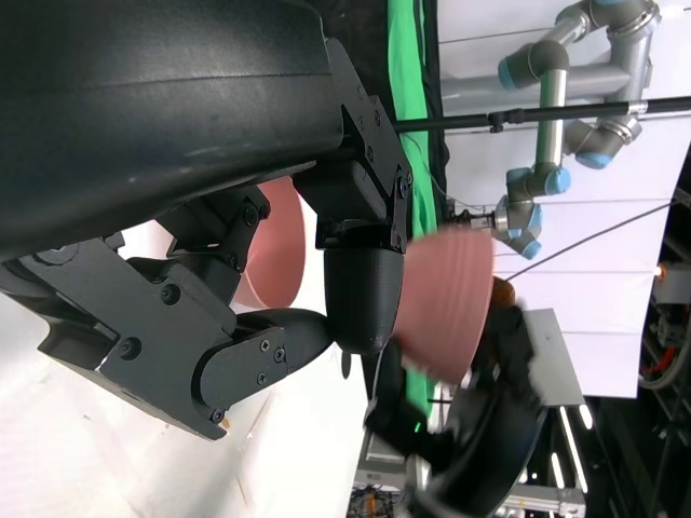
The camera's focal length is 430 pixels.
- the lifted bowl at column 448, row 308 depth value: 10 inches
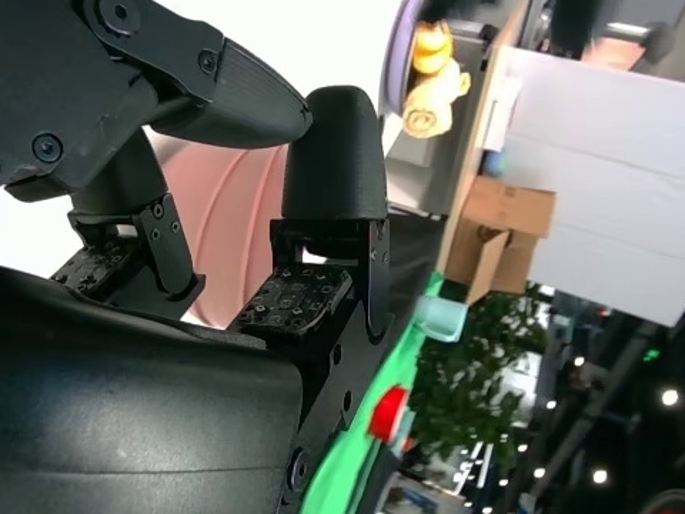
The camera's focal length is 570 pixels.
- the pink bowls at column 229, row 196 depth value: 13 inches
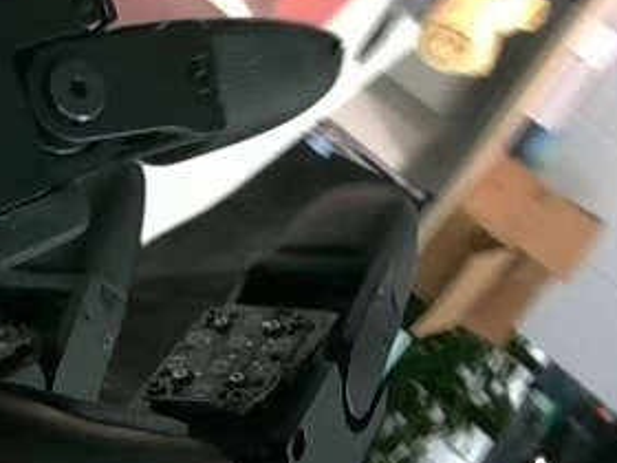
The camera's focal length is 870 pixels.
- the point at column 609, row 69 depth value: 65 inches
